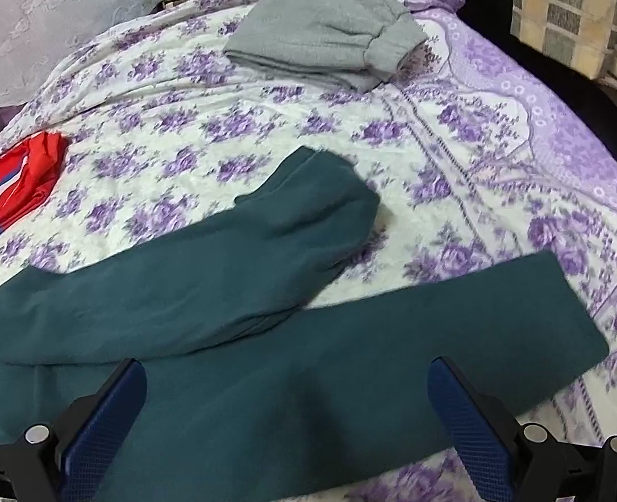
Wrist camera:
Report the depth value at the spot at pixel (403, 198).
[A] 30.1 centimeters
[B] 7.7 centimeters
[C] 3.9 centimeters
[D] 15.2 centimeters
[A]
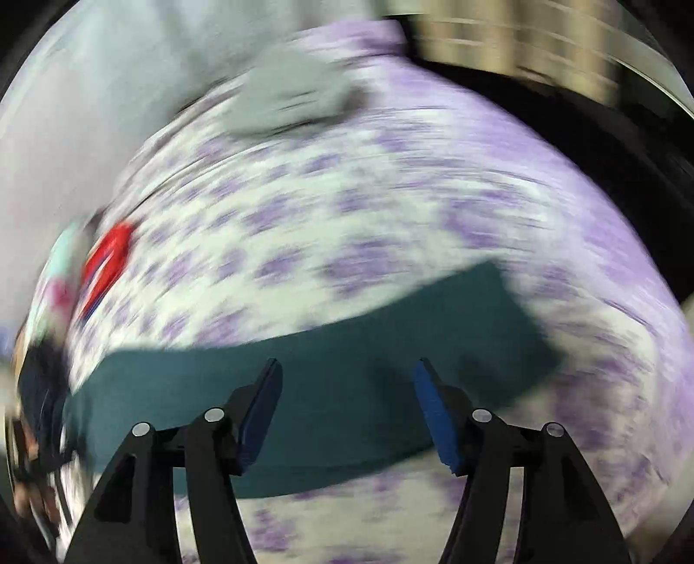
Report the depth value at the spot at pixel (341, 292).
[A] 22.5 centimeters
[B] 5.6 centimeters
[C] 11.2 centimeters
[A]
